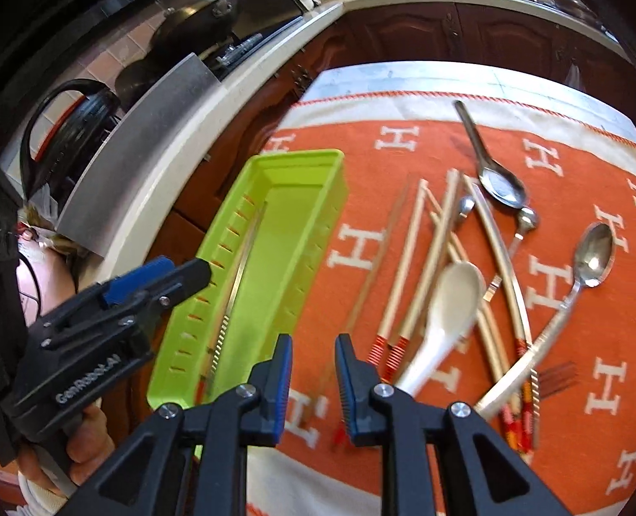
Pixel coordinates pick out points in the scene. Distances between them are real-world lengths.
| line length the point at [170, 140] to the point at [268, 334] | 0.33 m |
| camera-to-point at [256, 432] distance | 0.06 m |
| camera-nearest of the point at [351, 253] and the point at [281, 199] | the point at [351, 253] |
